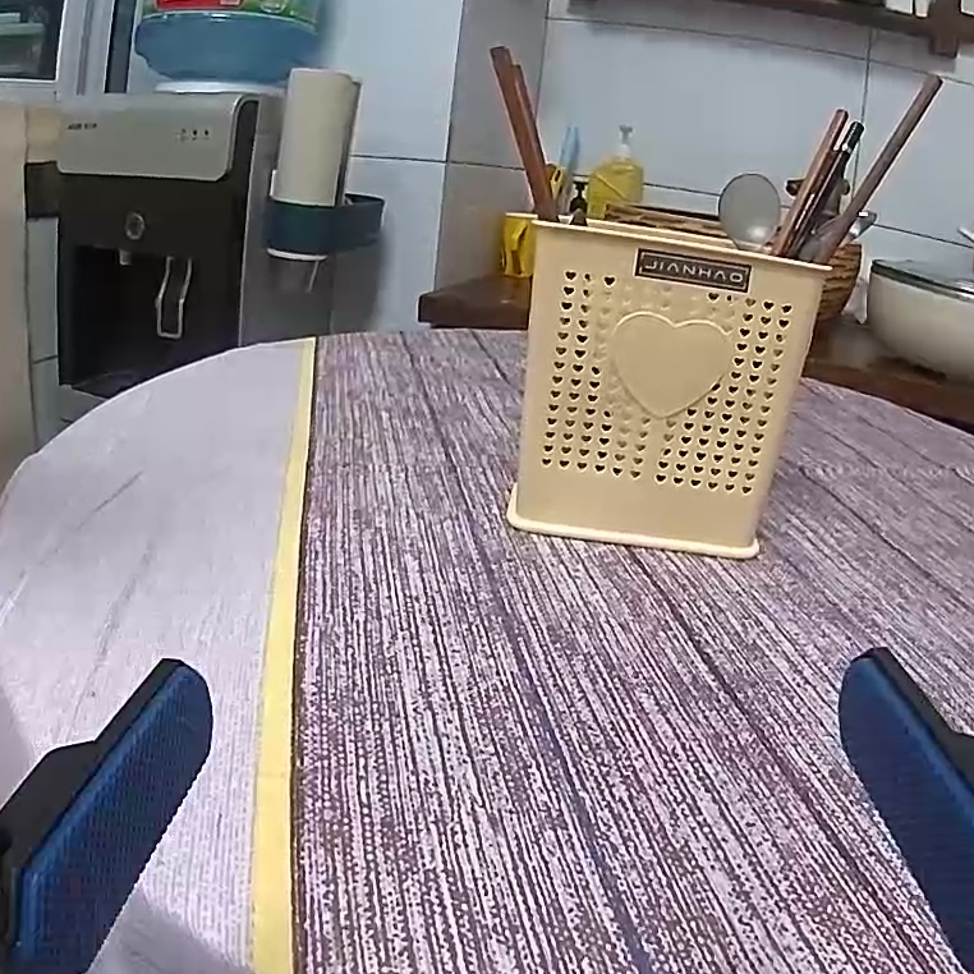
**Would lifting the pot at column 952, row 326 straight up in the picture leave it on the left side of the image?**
no

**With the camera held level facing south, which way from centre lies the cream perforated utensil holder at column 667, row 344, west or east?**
west

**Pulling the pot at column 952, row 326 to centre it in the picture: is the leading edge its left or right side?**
left

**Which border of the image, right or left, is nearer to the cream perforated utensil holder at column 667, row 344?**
right

